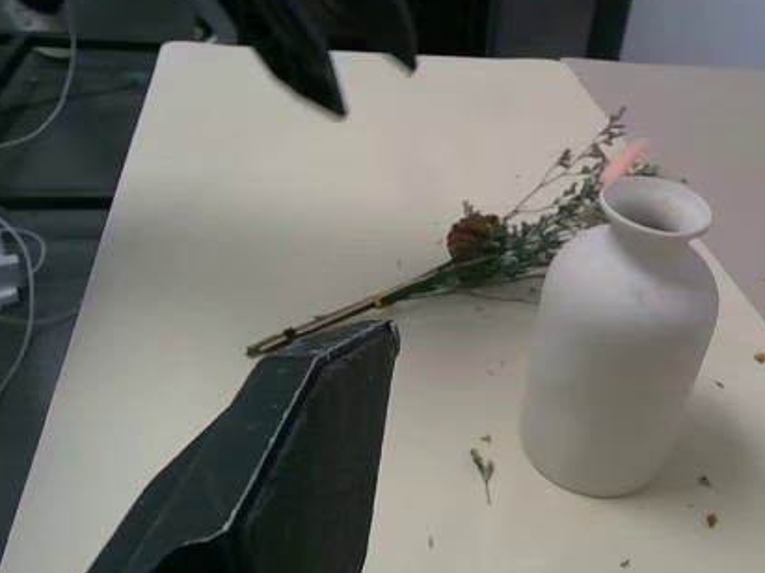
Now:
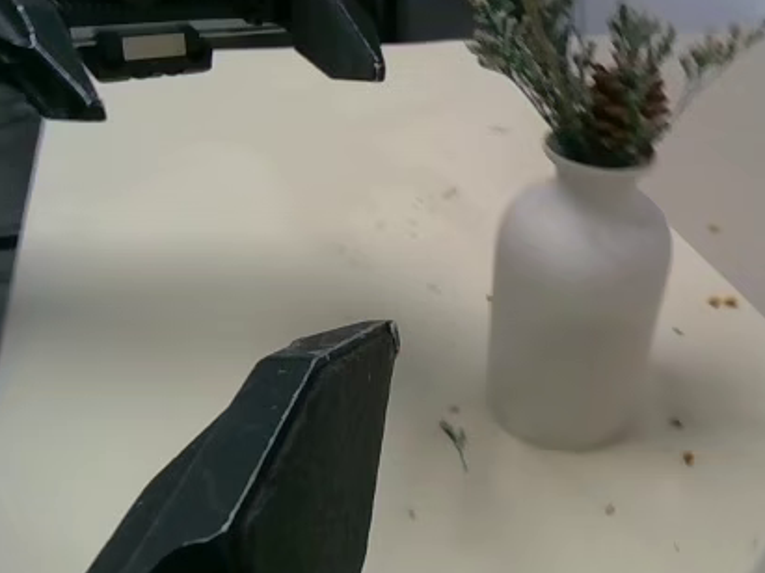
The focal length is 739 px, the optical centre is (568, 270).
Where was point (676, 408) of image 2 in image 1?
[707, 466]
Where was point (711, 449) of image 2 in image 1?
[738, 513]
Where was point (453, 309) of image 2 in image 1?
[498, 335]
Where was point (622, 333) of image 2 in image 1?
[658, 390]
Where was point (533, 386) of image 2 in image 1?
[564, 428]
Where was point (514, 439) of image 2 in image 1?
[540, 477]
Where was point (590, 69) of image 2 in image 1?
moved
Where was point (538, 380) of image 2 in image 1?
[570, 424]
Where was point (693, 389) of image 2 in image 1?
[727, 448]
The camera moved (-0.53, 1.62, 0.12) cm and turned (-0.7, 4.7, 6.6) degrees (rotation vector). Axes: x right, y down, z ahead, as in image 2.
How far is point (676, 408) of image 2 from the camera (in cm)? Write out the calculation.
Same point in image 1: (707, 466)
Lens distortion: small
Corrected for the turn = (707, 466) rotated by (0.7, -4.7, -6.6) degrees = (665, 440)
Parallax in y = 440 - 408 = 32 px
Pixels from centre = 440 - 270 = 170 px
Depth = (focal length * move down - pixels from centre * move ahead) / parallax = (739 * 1.62 - 170 * 0.12) / 32 = (1197.18 - 20.4) / 32 = 1176.78 / 32 = 36.8 cm
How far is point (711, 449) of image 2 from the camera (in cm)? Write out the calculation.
Same point in image 1: (738, 513)
Lens distortion: small
Corrected for the turn = (738, 513) rotated by (0.7, -4.7, -6.6) degrees = (700, 482)
Parallax in y = 482 - 449 = 33 px
Pixels from centre = 482 - 270 = 212 px
Depth = (focal length * move down - pixels from centre * move ahead) / parallax = (739 * 1.62 - 212 * 0.12) / 33 = (1197.18 - 25.44) / 33 = 1171.74 / 33 = 35.5 cm
